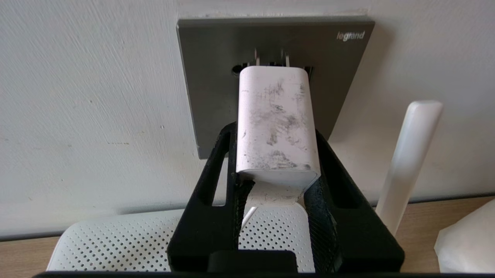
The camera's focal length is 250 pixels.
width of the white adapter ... 0.031 meters
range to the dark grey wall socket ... 0.125 meters
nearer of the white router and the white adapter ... the white adapter
